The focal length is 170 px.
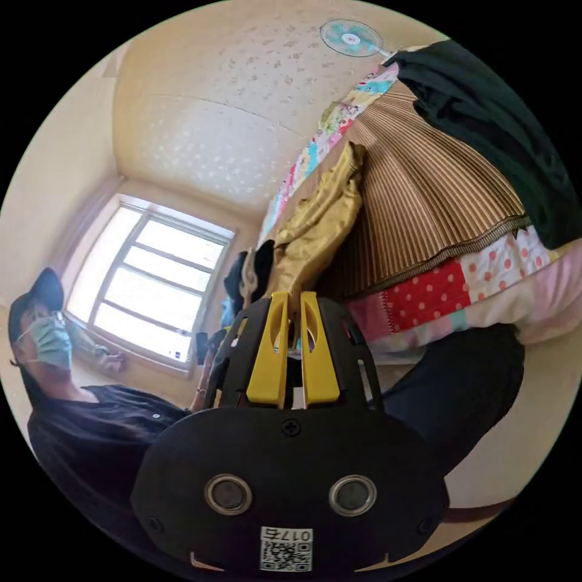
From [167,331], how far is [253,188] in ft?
7.146

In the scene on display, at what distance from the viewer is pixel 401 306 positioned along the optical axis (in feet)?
0.730

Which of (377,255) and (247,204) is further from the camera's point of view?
(247,204)

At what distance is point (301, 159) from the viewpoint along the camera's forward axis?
54.47 inches

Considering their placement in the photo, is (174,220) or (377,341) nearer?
(377,341)

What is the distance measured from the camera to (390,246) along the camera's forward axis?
0.845 ft

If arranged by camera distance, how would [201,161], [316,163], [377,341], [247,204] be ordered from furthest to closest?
[247,204]
[201,161]
[316,163]
[377,341]

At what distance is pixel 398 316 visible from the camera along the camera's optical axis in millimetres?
226

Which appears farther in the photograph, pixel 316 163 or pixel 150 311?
pixel 150 311

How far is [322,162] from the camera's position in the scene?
2.670ft

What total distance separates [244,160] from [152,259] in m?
1.807

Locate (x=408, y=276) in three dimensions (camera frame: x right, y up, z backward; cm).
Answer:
(17.6, 3.0, -21.5)

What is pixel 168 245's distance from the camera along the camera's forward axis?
6.789ft

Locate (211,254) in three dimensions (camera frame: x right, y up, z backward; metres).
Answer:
(-1.178, 0.638, -2.327)

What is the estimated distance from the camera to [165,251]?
2.031 metres

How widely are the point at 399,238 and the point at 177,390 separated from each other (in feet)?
7.736

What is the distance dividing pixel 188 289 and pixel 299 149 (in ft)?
7.149

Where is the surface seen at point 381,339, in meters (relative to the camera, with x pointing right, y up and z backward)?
(0.150, -0.069, -0.251)

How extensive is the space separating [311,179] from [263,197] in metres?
1.474

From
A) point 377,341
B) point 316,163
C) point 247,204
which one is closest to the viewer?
point 377,341

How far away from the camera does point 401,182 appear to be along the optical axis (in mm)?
257

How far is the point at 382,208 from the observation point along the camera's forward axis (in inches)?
11.67

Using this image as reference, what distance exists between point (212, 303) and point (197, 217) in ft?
4.261
